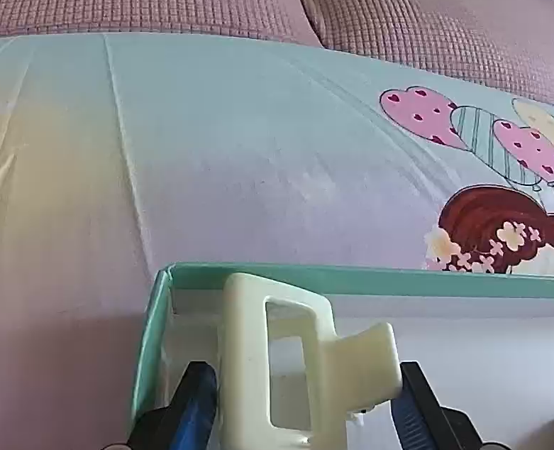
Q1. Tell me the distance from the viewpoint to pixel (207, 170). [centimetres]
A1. approximately 18.1 centimetres

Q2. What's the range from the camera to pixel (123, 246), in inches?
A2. approximately 6.0 inches

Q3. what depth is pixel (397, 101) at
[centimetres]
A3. approximately 24.9 centimetres

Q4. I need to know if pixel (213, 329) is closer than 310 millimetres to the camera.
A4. yes

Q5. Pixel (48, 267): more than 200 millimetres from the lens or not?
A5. no

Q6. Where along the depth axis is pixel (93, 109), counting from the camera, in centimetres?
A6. approximately 19.0 centimetres

